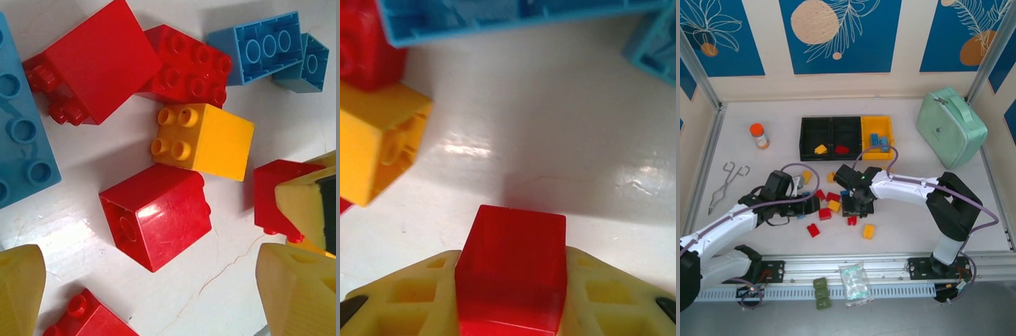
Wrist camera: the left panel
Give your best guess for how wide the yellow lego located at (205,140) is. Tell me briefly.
The physical width of the yellow lego located at (205,140) comes out to 3.2 cm.
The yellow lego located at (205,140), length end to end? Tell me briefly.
Along its longest axis, the yellow lego located at (205,140) measures 4.8 cm.
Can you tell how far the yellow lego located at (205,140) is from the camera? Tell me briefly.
Measured from the camera, the yellow lego located at (205,140) is 14.6 cm away.
